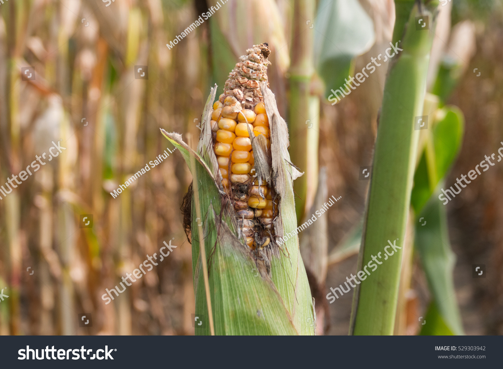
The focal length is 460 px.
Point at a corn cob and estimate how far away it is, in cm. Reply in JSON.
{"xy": [239, 150], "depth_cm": 21.8}
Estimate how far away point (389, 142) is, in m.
0.275
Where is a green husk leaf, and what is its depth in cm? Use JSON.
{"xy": [236, 259], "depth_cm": 22.3}
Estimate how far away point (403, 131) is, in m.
0.271
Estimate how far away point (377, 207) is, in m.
0.281
